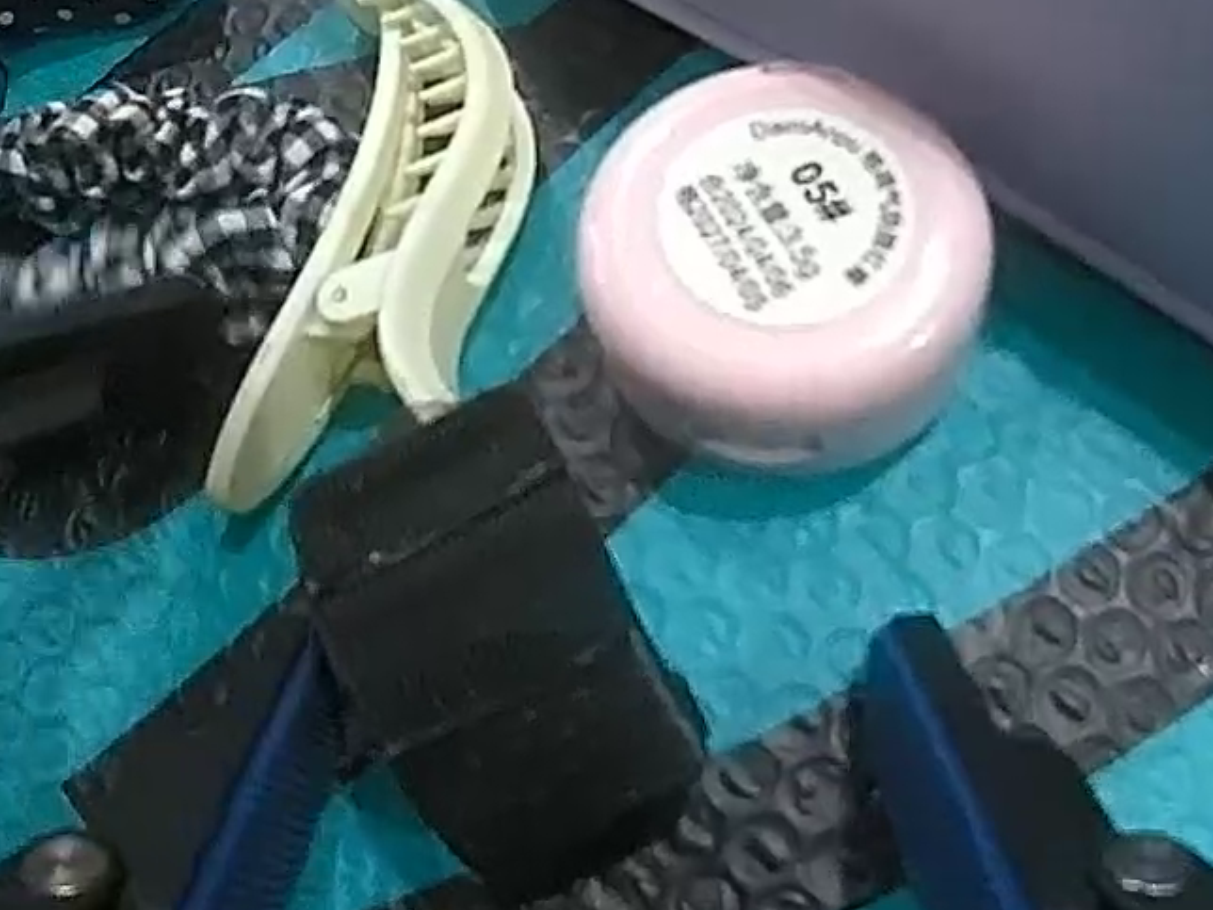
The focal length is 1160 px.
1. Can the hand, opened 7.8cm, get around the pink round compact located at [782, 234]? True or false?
true
